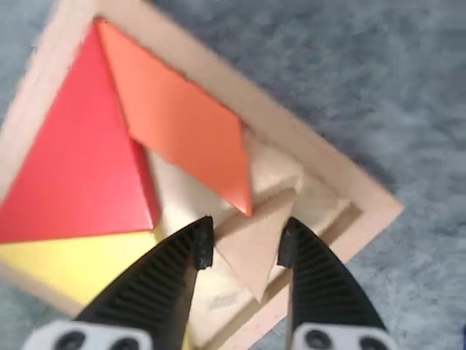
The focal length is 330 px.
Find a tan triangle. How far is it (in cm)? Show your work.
Pixel: (255, 244)
Endpoints: (217, 225), (277, 246)
Span in the image = sqrt((277 - 217)^2 + (246 - 225)^2) = 64 px
True span ≈ 2.4 cm
Distance from the camera = focal length * true span / span in the image = 330 * 2.4 / 64 = 12.4 cm
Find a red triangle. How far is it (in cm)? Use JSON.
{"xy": [81, 160], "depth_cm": 11.4}
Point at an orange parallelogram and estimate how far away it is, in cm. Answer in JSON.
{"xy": [182, 124], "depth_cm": 10.5}
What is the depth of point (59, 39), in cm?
9.9
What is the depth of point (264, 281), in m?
0.124
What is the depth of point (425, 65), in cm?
9.8
